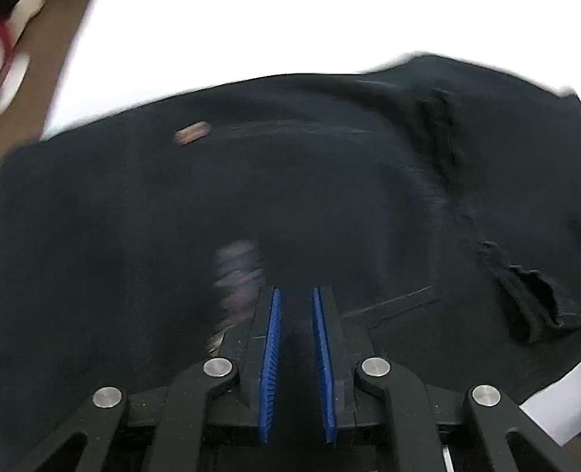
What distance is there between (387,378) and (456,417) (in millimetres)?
19

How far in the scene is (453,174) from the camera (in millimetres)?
247

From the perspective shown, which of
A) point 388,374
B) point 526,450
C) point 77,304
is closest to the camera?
point 526,450

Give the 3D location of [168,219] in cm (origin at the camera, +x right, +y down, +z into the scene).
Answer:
(-7.3, -0.9, 21.0)

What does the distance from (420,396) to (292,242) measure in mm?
145

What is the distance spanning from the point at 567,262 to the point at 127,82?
0.418 m

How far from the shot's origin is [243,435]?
0.068m

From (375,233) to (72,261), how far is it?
188 millimetres

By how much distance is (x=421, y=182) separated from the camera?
243mm

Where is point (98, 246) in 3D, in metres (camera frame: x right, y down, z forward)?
(-0.116, 0.008, 0.199)

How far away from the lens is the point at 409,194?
23.7 centimetres

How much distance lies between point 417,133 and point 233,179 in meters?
0.142

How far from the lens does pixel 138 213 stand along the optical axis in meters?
0.209

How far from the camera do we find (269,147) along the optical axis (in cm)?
24.0

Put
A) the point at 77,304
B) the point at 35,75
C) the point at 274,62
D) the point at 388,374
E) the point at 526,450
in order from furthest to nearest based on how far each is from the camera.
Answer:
the point at 35,75, the point at 274,62, the point at 77,304, the point at 388,374, the point at 526,450

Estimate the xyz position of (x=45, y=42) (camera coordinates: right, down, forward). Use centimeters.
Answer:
(-102.6, -77.2, 109.6)

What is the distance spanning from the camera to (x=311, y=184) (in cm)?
22.9

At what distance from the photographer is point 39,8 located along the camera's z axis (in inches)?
45.83

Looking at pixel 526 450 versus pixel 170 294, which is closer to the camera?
pixel 526 450

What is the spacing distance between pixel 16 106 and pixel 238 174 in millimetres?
1270

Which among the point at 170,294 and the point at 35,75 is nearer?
the point at 170,294

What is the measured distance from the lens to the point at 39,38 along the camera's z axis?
1.105 metres

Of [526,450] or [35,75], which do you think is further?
[35,75]
